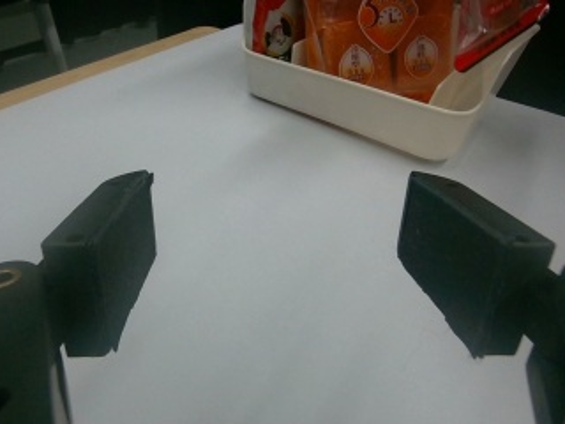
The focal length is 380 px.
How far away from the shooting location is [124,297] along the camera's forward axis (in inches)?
3.27

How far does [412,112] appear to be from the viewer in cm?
30.7

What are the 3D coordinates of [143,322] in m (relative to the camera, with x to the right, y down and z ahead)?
(-0.076, 0.060, 0.203)

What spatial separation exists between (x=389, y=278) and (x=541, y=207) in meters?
0.154

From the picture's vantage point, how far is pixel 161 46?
1.769ft

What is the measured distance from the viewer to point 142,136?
33.5 centimetres

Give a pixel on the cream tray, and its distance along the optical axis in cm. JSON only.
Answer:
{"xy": [375, 106], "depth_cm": 32.3}

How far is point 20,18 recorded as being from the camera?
1429mm

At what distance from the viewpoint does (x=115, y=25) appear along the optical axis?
2244 mm

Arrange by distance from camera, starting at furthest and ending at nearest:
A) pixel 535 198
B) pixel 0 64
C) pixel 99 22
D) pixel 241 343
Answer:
1. pixel 99 22
2. pixel 0 64
3. pixel 535 198
4. pixel 241 343

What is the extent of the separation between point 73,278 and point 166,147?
0.272 m

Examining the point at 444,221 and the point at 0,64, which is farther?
the point at 0,64

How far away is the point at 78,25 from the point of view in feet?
6.770

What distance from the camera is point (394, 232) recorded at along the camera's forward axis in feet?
0.902

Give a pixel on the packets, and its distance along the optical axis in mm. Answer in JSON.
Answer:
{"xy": [375, 43], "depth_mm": 342}

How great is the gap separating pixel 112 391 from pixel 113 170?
7.00 inches

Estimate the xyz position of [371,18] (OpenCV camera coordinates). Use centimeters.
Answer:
(7.6, -16.6, 33.5)

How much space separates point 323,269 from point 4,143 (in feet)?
0.944

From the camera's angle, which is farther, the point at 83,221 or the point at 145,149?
the point at 145,149
